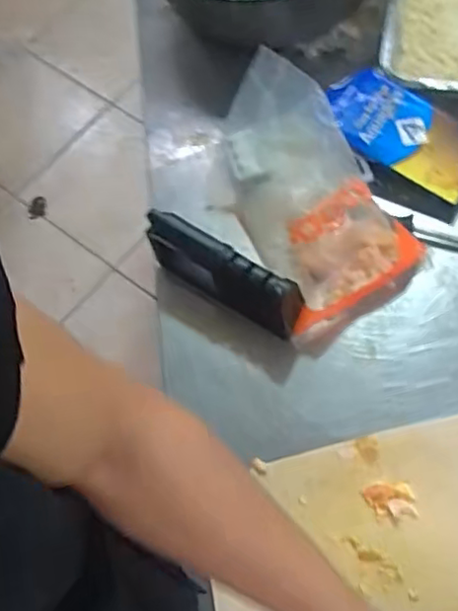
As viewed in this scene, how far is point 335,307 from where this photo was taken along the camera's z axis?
2.243ft

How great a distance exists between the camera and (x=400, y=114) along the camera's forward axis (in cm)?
74.4

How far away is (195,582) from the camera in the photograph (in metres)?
0.585

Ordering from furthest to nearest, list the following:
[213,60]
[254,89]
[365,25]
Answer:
1. [213,60]
2. [365,25]
3. [254,89]

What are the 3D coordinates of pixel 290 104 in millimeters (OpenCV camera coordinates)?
(72, -224, 699)

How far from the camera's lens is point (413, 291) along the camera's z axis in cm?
68.8

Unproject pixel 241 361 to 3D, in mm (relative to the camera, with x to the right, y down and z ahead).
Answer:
(18, 64, 706)

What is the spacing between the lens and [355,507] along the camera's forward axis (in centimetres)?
60.9

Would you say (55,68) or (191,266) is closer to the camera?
(191,266)

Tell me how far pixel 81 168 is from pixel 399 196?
4.261ft

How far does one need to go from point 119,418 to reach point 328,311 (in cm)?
35.3

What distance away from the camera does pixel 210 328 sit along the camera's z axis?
733 mm

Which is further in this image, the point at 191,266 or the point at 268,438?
the point at 191,266

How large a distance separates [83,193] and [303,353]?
130.4 cm

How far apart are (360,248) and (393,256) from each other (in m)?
0.045

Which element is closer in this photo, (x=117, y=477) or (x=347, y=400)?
(x=117, y=477)

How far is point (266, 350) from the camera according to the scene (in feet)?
2.312

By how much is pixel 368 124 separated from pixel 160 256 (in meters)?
0.294

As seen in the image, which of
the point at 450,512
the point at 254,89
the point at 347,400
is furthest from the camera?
the point at 254,89

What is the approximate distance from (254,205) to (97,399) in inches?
16.70

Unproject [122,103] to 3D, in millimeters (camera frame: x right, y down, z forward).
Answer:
(-310, -628, 2056)

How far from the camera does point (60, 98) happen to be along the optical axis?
2041mm

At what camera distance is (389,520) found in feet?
1.959
